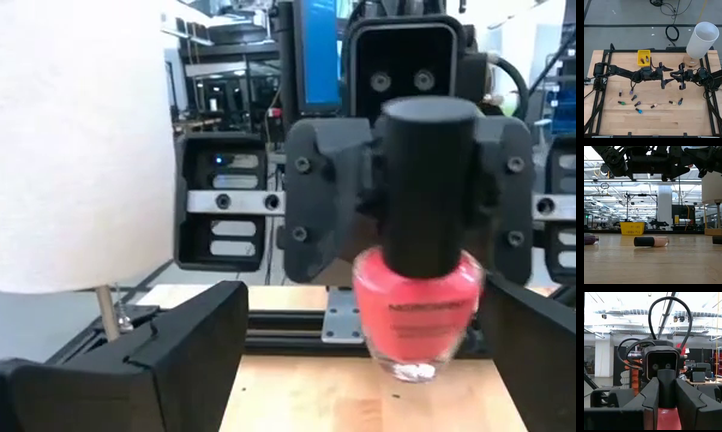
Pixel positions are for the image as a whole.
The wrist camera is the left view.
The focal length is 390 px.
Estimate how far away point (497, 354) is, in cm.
9.5
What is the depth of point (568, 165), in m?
0.155
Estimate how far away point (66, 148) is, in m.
0.258
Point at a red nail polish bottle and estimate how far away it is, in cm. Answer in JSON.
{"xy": [420, 305], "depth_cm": 8.0}
